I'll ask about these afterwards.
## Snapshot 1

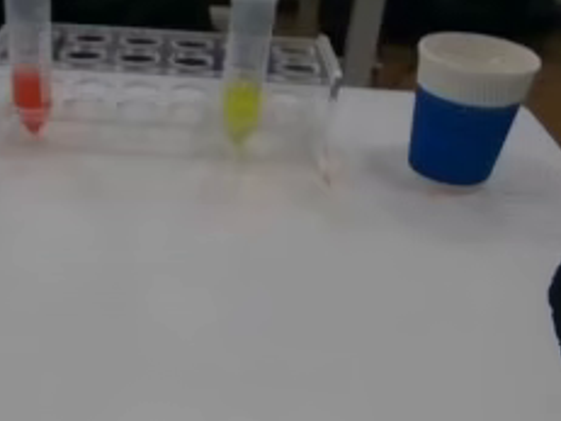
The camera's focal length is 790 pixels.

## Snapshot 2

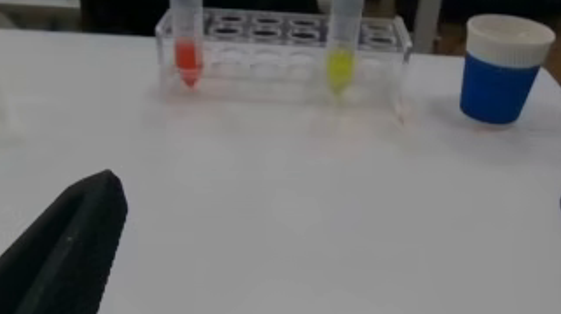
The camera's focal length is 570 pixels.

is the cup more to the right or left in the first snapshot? Right.
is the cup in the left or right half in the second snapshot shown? Right.
